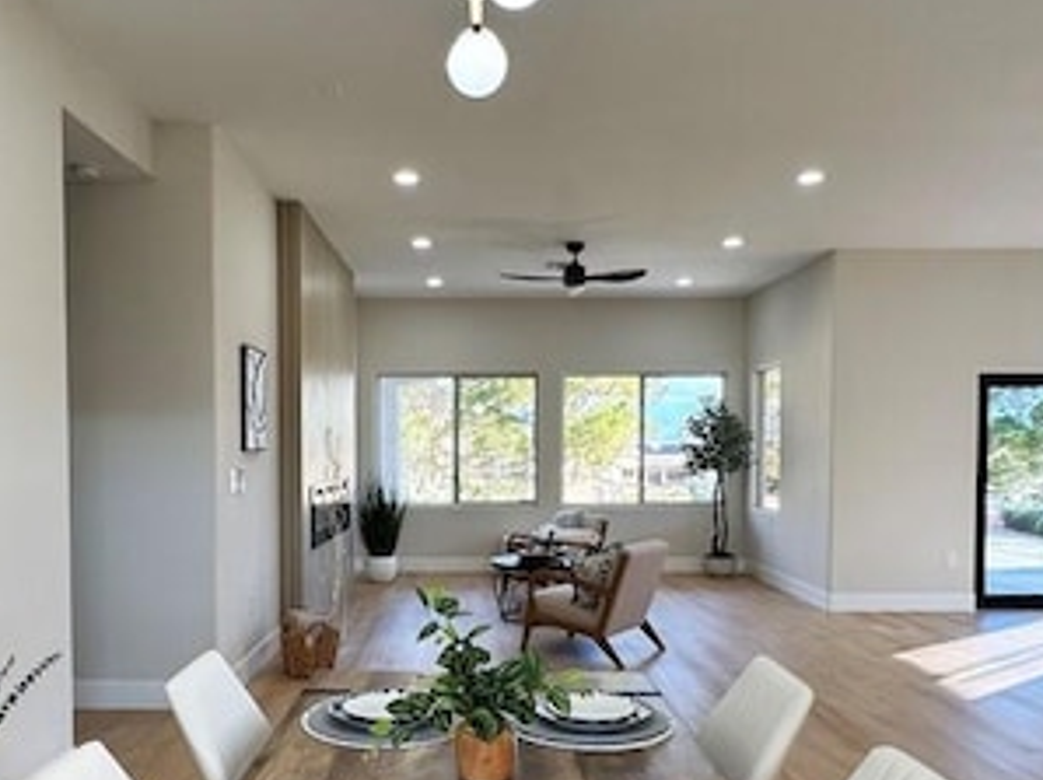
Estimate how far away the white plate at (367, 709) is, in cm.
219.7
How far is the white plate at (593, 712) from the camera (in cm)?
219.9
